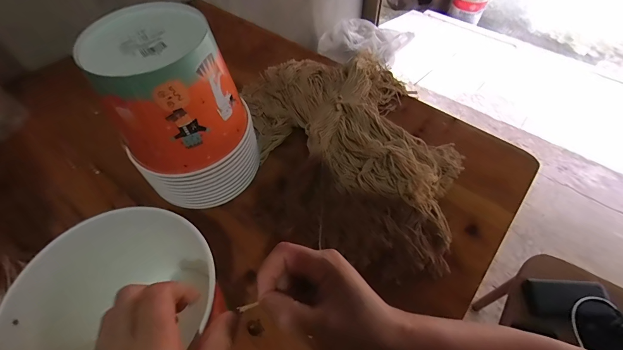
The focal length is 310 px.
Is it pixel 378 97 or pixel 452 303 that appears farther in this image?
pixel 378 97

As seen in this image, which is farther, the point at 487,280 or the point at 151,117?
the point at 487,280

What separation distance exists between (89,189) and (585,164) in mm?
1711

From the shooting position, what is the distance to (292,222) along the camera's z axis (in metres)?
0.415

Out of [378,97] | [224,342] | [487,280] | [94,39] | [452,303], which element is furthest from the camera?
[487,280]

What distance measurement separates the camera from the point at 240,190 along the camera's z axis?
0.449 m

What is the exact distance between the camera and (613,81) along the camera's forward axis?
2.066 meters

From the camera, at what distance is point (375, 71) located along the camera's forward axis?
21.43 inches

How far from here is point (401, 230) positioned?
0.377 m

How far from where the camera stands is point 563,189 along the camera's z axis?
126.3cm

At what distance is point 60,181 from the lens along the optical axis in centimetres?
46.5

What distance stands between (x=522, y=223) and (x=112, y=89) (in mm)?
1341

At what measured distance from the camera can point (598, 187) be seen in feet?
4.125

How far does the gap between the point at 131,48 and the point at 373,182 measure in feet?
1.001

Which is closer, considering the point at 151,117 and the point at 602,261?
the point at 151,117

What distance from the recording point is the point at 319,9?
1216 millimetres

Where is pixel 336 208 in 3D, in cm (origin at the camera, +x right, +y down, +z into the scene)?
(3.3, 4.4, 40.2)

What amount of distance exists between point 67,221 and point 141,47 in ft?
0.920

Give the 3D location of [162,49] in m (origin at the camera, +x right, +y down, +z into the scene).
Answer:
(-0.153, -0.129, 0.318)

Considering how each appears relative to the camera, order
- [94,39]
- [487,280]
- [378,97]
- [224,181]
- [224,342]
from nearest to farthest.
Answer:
1. [224,342]
2. [94,39]
3. [224,181]
4. [378,97]
5. [487,280]

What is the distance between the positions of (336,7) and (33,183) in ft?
3.934

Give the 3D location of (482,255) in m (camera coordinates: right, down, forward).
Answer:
(0.219, 0.104, 0.398)

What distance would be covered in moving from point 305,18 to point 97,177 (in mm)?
966
